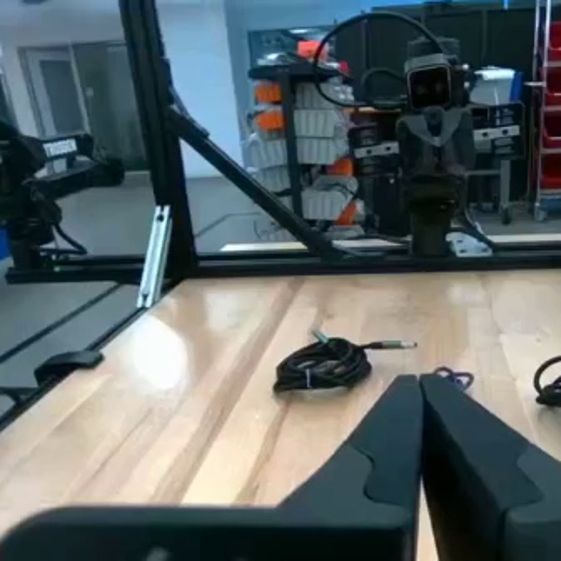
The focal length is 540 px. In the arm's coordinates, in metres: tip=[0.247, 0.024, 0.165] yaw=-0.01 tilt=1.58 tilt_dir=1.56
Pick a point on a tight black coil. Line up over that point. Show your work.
Tight black coil: at (324, 363)
Where the gripper would land: below the picture
Error right in the picture ≈ -0.053 m
Error up in the picture ≈ 0.318 m
Picture right, in the arm's axes = (cos(yaw), sin(yaw)) = (cos(-0.01), sin(-0.01)) = (1.000, -0.010)
Picture up, in the arm's axes = (-sin(yaw), cos(yaw)) = (0.010, 1.000)
Move = error right × picture right + error up × picture up = -0.053 × (1.000, -0.010) + 0.318 × (0.010, 1.000) = (-0.050, 0.319) m
Goal = tip + move = (0.247, 0.024) + (-0.050, 0.319) = (0.197, 0.343) m
Distance to move = √((-0.050)² + 0.319²) = 0.323 m
Already lined up (within 0.02 m)? 0.323 ≥ 0.02, so no
